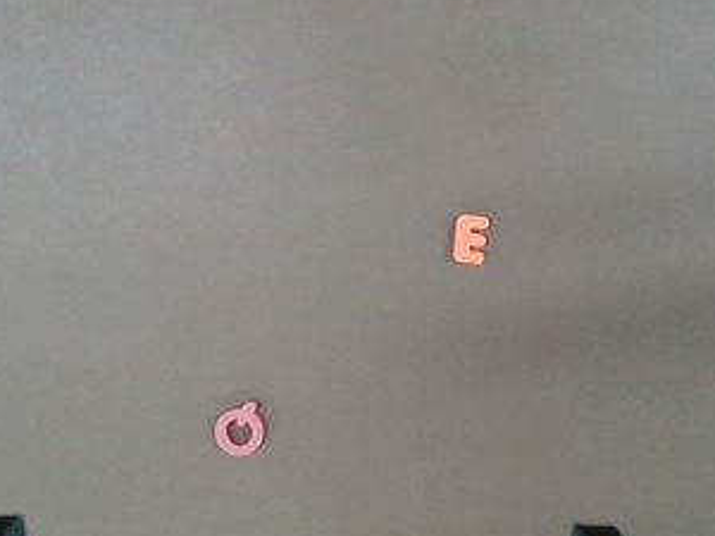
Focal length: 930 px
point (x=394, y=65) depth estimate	60.2 cm.
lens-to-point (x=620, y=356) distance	62.8 cm.
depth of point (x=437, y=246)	61.8 cm.
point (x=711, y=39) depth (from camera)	59.9 cm.
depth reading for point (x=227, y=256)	61.9 cm.
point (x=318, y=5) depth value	59.7 cm.
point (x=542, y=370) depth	62.9 cm.
